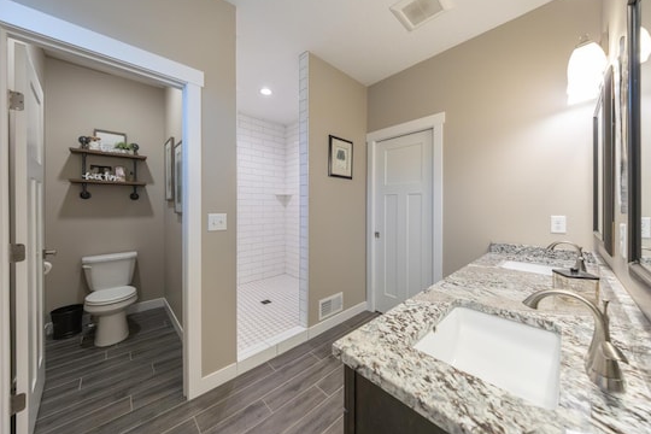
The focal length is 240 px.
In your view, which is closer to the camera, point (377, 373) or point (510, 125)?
point (377, 373)

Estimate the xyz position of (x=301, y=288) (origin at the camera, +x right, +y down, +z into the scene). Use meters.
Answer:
(-0.22, 0.65, 2.33)

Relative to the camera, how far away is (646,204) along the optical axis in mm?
691

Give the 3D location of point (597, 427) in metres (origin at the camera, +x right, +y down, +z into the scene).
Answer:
(0.46, 0.36, 0.45)

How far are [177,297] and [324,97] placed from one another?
2329mm

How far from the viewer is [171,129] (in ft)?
8.11

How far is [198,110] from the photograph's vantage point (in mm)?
1496

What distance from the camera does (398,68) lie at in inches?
94.5

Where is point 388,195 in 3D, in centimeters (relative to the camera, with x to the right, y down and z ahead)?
(69, -25, 267)

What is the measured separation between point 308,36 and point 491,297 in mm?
2202

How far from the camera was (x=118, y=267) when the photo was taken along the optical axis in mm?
2401

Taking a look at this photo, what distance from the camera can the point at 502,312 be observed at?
2.90 feet

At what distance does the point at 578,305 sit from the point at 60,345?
3.41 metres

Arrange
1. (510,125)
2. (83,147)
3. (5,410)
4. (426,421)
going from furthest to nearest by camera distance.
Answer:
(83,147) → (510,125) → (5,410) → (426,421)

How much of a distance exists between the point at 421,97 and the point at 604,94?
4.30 ft

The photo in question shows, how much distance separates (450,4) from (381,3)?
19.0 inches

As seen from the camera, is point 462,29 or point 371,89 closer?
point 462,29

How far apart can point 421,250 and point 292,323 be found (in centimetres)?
145

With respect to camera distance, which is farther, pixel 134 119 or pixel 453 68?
pixel 134 119

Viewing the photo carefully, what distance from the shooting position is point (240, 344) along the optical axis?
2.10m

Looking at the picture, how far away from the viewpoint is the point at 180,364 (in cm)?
189

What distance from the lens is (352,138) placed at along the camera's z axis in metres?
2.62

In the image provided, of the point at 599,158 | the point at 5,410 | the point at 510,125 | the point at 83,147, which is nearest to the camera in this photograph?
the point at 5,410
